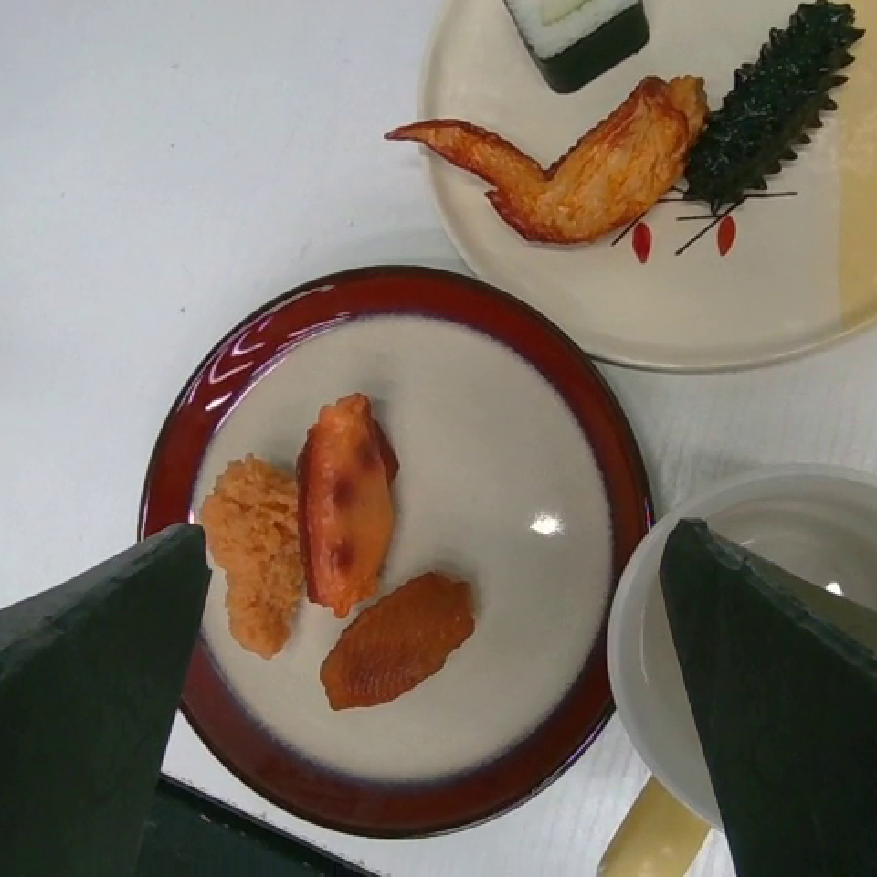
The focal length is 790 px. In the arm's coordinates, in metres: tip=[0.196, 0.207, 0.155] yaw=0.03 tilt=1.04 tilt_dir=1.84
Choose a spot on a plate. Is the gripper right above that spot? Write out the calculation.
Plate: pixel (523, 492)
Where the gripper would land: (577, 538)
Gap right in the image ≈ -0.020 m
Gap up in the image ≈ 0.017 m
Image right, in the arm's axes = (cos(yaw), sin(yaw)) = (cos(0.03), sin(0.03)) = (1.000, 0.030)
Image up, in the arm's axes = (-sin(yaw), cos(yaw)) = (-0.030, 1.000)
Move = gap right * image right + gap up * image up = -0.020 * (1.000, 0.030) + 0.017 * (-0.030, 1.000) = (-0.021, 0.016) m
Target = tip + move = (0.196, 0.207) + (-0.021, 0.016) = (0.175, 0.223) m
Length of the move = sqrt((-0.021)^2 + 0.016^2) = 0.026 m
Lined up (within 0.02 m)? 0.026 >= 0.02, so no
